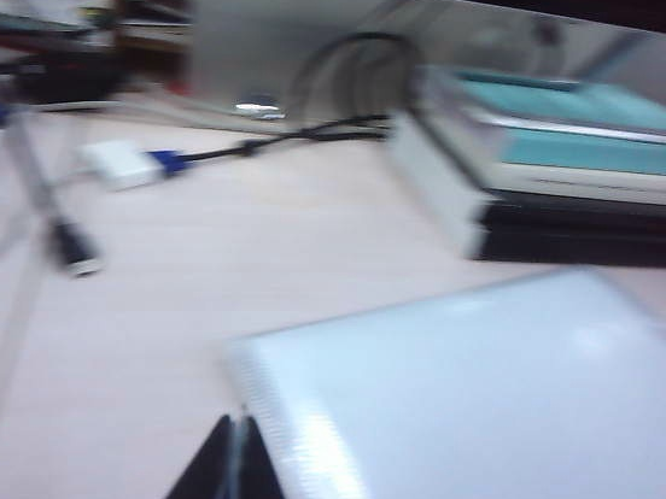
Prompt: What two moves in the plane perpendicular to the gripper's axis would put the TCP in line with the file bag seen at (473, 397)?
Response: 0.114 m right and 0.166 m down

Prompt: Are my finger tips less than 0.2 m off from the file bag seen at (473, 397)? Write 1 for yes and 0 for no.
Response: 0

